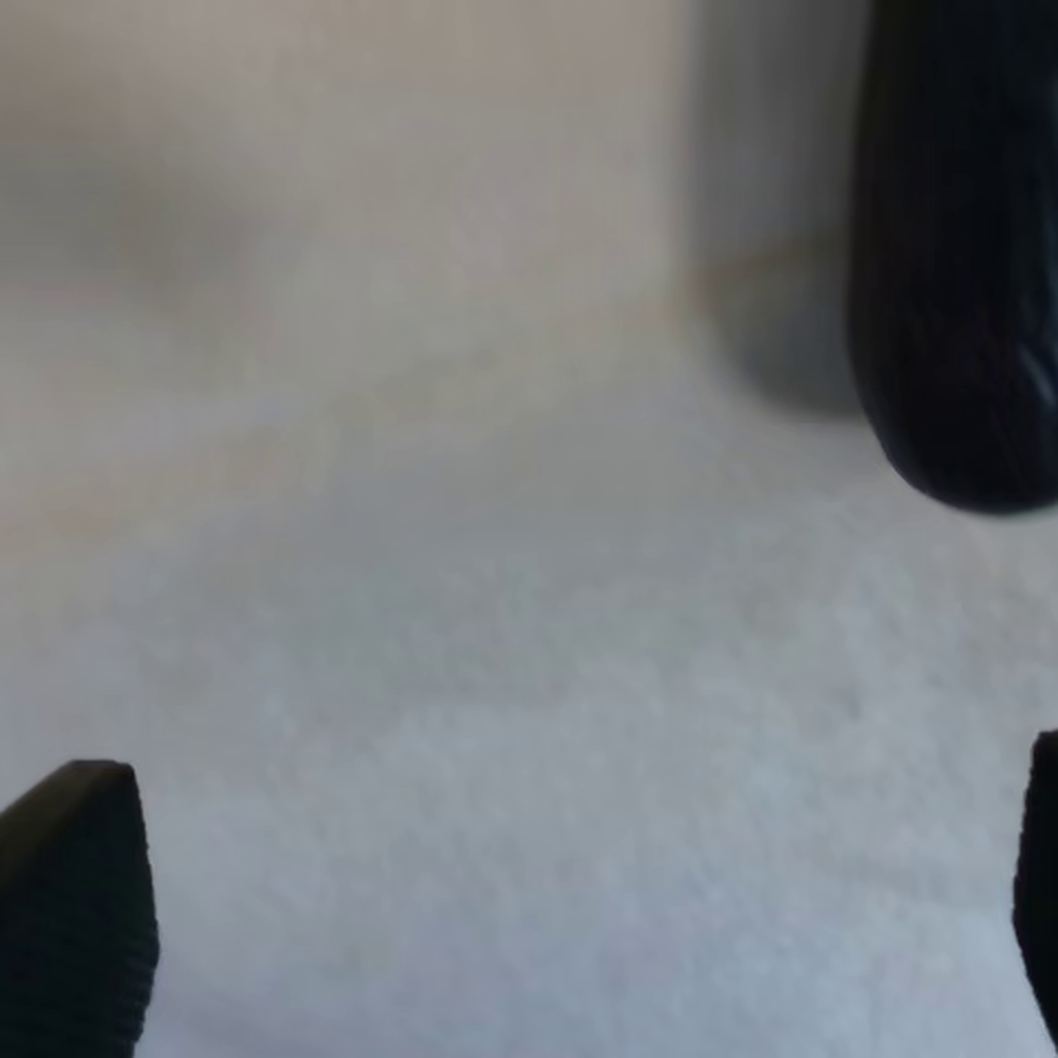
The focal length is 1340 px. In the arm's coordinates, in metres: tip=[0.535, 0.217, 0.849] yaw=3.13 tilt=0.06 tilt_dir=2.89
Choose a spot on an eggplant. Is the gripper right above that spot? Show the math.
Eggplant: pixel (1019, 142)
Where the gripper would land: (516, 421)
Gap right in the image ~ 0.062 m
Gap up in the image ~ 0.048 m
Image right, in the arm's axes = (cos(yaw), sin(yaw)) = (cos(3.13), sin(3.13)) = (-1.000, 0.012)
Image up, in the arm's axes = (-sin(yaw), cos(yaw)) = (-0.012, -1.000)
Move = gap right * image right + gap up * image up = 0.062 * (-1.000, 0.012) + 0.048 * (-0.012, -1.000) = (-0.063, -0.047) m
Target = tip + move = (0.535, 0.217) + (-0.063, -0.047) = (0.472, 0.170) m
Length of the move = sqrt((-0.063)**2 + (-0.047)**2) = 0.079 m
Lined up (within 0.02 m)? 0.079 >= 0.02, so no
